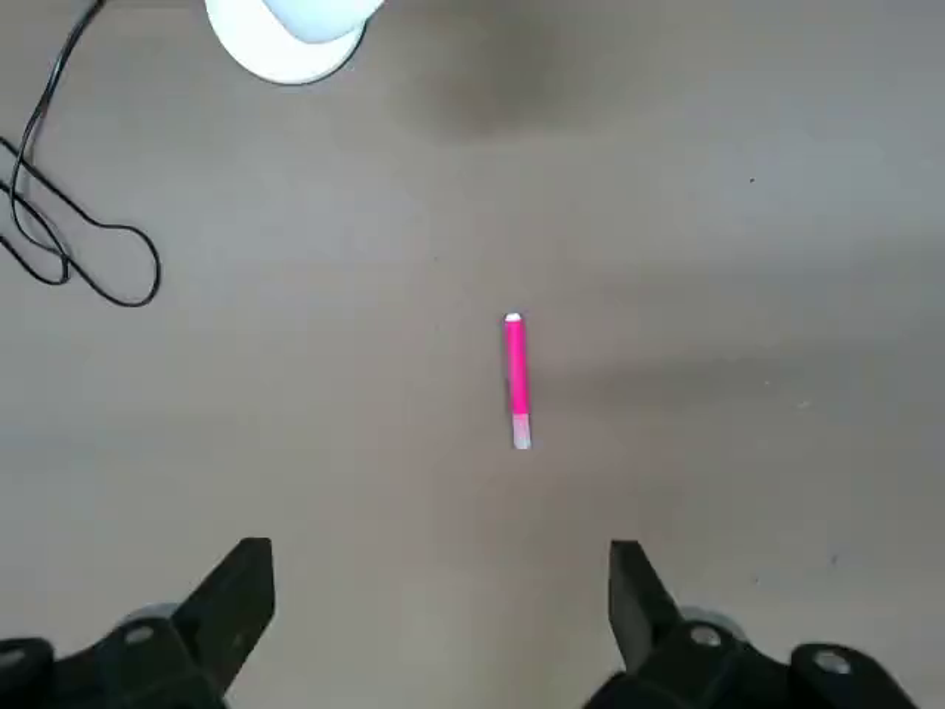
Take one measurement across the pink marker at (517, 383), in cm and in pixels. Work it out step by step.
True size ≈ 13.4 cm
Edge pixels: (513, 313), (522, 449)
Size in the image = √((522 - 513)² + (449 - 313)²) = 136 px
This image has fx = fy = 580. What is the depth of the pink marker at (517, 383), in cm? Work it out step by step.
Depth = focal length · true size / size in the image = 580 · 13.4 / 136 = 57.1 cm
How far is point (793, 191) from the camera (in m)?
0.524
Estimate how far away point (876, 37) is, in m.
0.499
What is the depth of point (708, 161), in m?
0.521
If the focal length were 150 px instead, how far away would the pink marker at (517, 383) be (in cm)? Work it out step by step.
Depth = focal length · true size / size in the image = 150 · 13.4 / 136 = 14.8 cm
